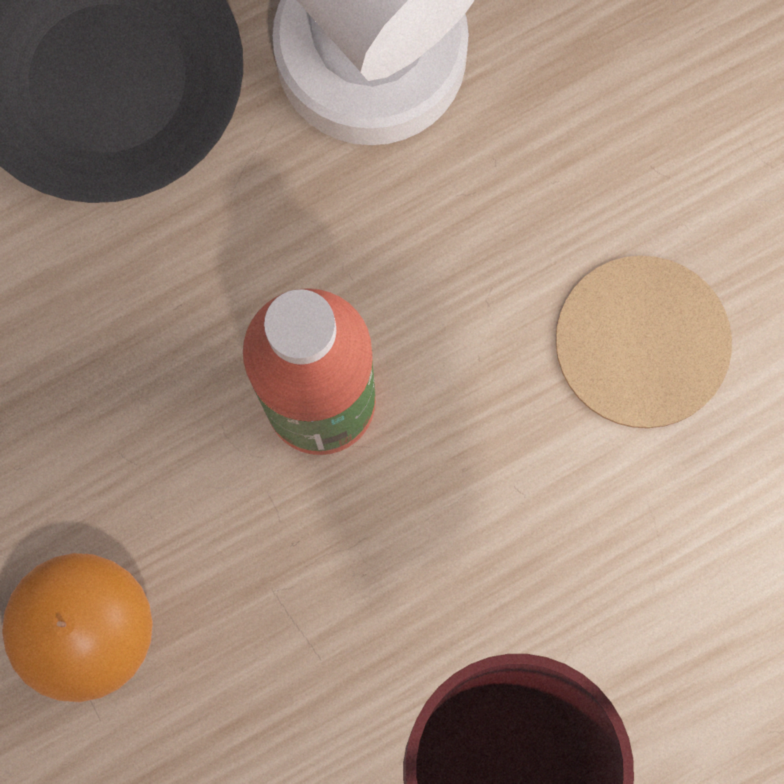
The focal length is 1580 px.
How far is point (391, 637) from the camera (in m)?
0.831
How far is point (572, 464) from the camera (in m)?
0.848
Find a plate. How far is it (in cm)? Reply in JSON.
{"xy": [114, 92], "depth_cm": 88.3}
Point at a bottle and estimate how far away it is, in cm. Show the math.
Position in the image: (312, 370)
Edge pixels: (257, 397), (370, 345)
Apparent span = sqrt((370 - 257)^2 + (397 - 345)^2) = 124 px
Actual span ≈ 5.7 cm
Depth = focal length * actual span / apparent span = 1580 * 5.7 / 124 = 72.6 cm
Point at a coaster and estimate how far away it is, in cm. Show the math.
Position in the image: (644, 342)
Edge pixels: (581, 279), (705, 404)
Apparent span = sqrt((705 - 581)^2 + (404 - 279)^2) = 176 px
Actual span ≈ 9.5 cm
Depth = focal length * actual span / apparent span = 1580 * 9.5 / 176 = 85.3 cm
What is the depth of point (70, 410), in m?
0.854
